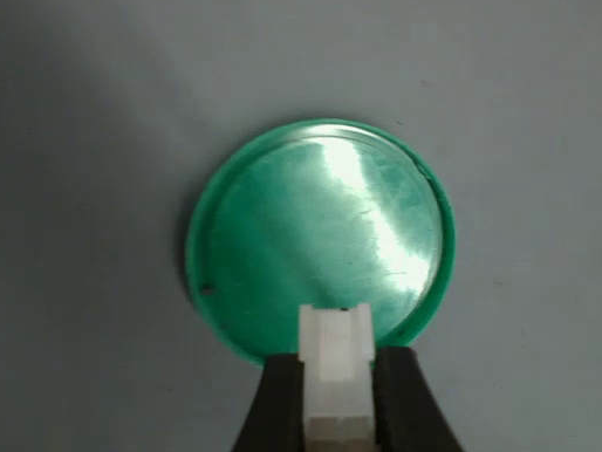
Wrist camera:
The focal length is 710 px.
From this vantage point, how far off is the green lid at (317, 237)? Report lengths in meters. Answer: Estimated at 0.227 m.
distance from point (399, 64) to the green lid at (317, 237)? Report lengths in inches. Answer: Approximately 2.3 in.
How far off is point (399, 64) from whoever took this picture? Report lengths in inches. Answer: Approximately 8.6 in.
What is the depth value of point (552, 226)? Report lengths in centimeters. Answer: 24.0 cm or so.
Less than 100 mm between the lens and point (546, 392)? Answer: no
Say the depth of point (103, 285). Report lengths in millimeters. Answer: It's 224 mm away.
